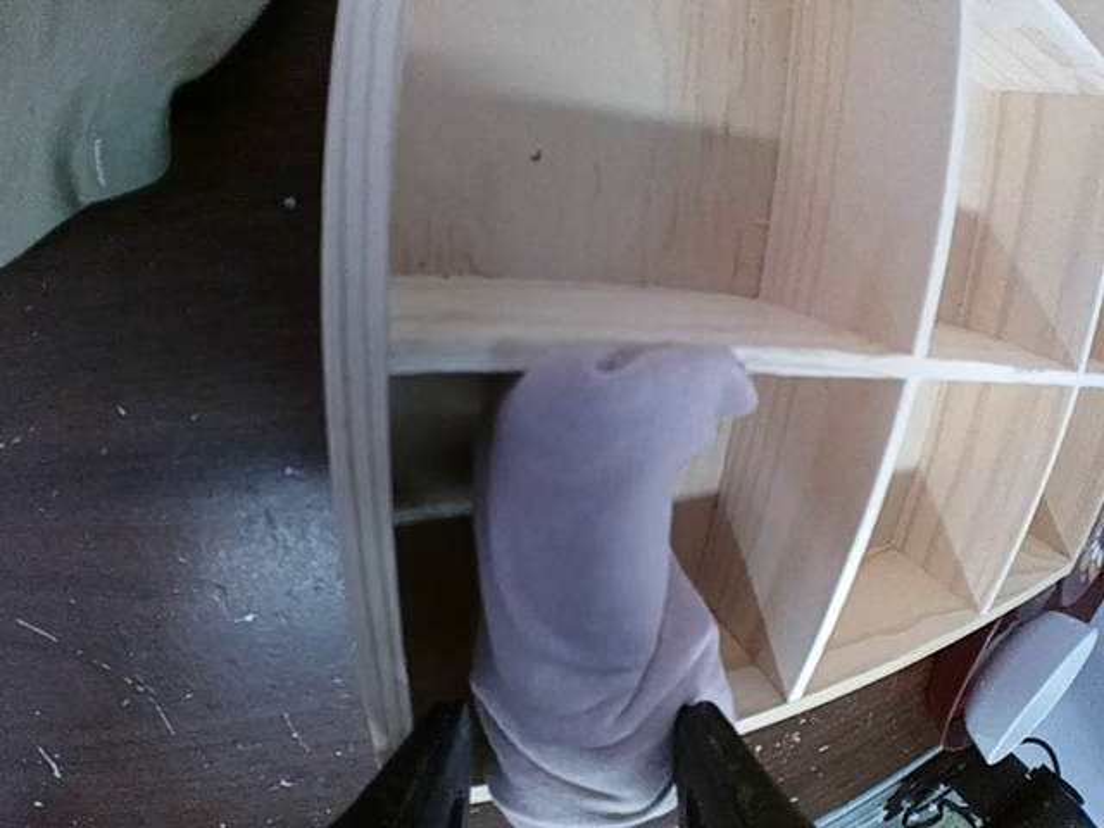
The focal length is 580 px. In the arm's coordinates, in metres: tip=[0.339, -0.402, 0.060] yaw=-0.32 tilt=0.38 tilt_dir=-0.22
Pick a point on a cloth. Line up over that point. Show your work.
Cloth: at (599, 639)
Going straight down, the gripper lands at: (573, 727)
Error right in the picture ≈ 0.001 m
Error up in the picture ≈ 0.028 m
Picture right, in the arm's axes = (cos(yaw), sin(yaw)) = (cos(-0.32), sin(-0.32)) = (0.949, -0.315)
Picture up, in the arm's axes = (-sin(yaw), cos(yaw)) = (0.315, 0.949)
Move = error right · picture right + error up · picture up = 0.001 · (0.949, -0.315) + 0.028 · (0.315, 0.949) = (0.010, 0.026) m
New position = tip + move = (0.339, -0.402) + (0.010, 0.026) = (0.349, -0.376) m
Length of the move = √(0.010² + 0.026²) = 0.028 m
Lined up before the move (within 0.02 m)? 0.028 ≥ 0.02, so no
